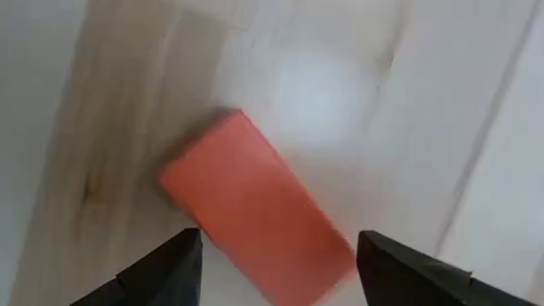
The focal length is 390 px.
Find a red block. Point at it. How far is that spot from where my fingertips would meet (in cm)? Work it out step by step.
Where the fingertips would meet: pixel (285, 245), depth: about 10.9 cm
Red block: pixel (230, 181), depth: about 10.3 cm
Forward = object depth - fingertip depth = 10.3 - 10.9 = -0.6 cm
Right of the fingertips: about -1.5 cm
Down from the fingertips: about -1.8 cm
Straight-line distance = sqrt(forward^2 + right^2 + down^2) = sqrt((-0.6)^2 + (-1.5)^2 + (-1.8)^2) = 2.4 cm
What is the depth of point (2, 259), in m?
0.11
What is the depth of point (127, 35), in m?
0.10
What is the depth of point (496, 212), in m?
0.14
